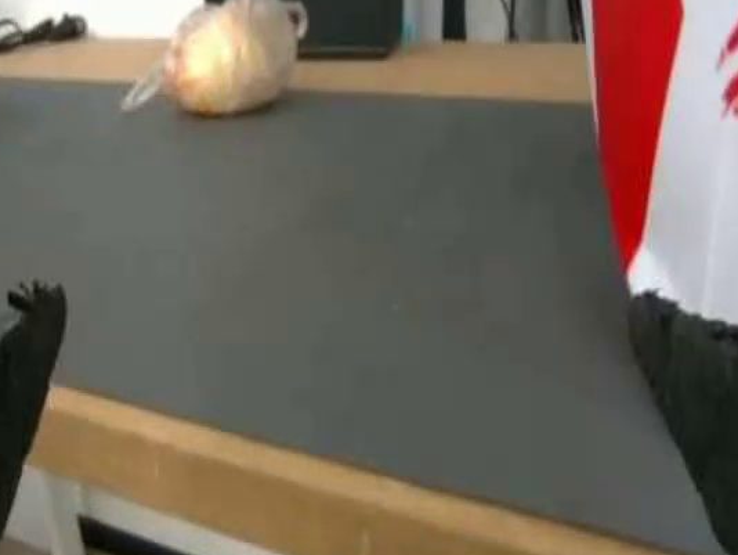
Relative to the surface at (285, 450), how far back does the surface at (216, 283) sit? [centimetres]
9.4
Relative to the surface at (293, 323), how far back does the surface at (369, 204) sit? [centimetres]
10.7
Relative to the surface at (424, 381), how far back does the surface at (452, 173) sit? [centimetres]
17.8
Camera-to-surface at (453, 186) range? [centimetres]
42.6
